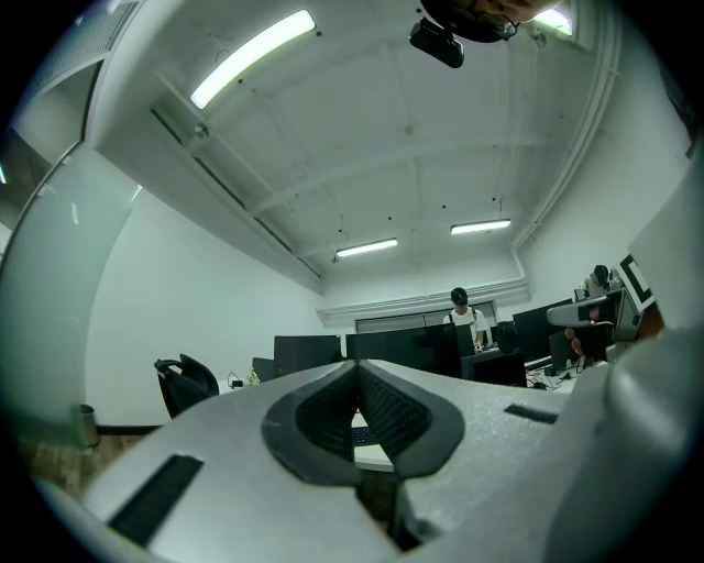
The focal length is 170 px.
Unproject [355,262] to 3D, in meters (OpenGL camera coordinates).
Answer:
(0.102, 0.504, -4.577)

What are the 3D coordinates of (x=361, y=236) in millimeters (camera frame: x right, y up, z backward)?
(199, 944, -3533)

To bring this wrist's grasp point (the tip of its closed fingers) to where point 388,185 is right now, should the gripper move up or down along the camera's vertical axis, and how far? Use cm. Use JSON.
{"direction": "up", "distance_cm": 163.4}

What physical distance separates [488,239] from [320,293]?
475.1 cm

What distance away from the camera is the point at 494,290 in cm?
313.4

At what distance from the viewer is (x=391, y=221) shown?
3.25 metres

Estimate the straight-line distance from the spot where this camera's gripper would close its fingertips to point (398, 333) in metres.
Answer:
0.83

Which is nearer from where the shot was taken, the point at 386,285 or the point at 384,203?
the point at 384,203

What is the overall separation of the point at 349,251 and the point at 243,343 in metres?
2.37

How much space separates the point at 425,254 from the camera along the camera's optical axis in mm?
4048

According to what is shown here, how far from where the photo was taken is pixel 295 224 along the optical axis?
10.818 feet

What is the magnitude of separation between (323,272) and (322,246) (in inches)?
53.79

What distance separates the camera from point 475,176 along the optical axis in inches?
84.94

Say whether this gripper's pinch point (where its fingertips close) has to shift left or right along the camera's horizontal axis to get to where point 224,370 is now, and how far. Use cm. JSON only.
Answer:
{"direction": "left", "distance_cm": 163.1}

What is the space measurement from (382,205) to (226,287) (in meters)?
2.89

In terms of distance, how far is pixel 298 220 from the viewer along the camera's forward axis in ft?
10.43

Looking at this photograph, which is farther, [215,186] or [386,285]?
[386,285]

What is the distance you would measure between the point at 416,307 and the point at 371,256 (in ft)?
5.63

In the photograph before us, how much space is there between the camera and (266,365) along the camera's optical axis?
1.33 meters

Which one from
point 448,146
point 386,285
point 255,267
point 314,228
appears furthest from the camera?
point 386,285

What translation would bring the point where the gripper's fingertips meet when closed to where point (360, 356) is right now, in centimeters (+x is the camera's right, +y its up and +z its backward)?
(3.8, -38.7, -79.4)

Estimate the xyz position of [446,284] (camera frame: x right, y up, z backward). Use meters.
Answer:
(2.237, -0.093, -3.657)

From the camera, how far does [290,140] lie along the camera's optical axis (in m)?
1.77

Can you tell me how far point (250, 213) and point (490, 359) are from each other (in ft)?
12.22

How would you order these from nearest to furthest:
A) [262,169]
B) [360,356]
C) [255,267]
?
[360,356] → [262,169] → [255,267]

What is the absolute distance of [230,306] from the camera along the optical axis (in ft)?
6.59

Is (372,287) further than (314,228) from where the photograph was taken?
Yes
